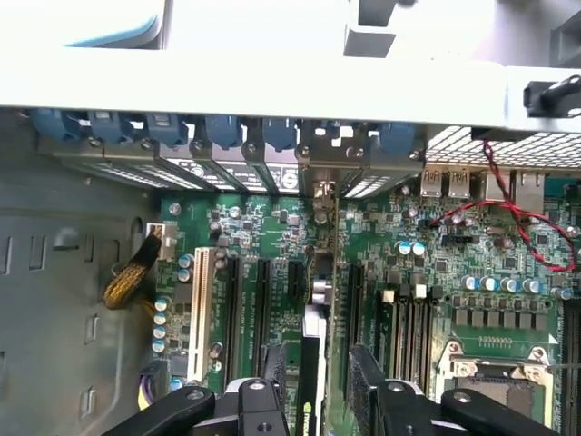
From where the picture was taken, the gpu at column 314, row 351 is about 6 inches away.
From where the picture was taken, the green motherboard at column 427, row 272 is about 9 inches away.
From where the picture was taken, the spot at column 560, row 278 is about 9 inches away.
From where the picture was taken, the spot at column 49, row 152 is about 5 inches away.
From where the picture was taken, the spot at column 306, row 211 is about 10 inches away.
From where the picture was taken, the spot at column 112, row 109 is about 4 inches away.
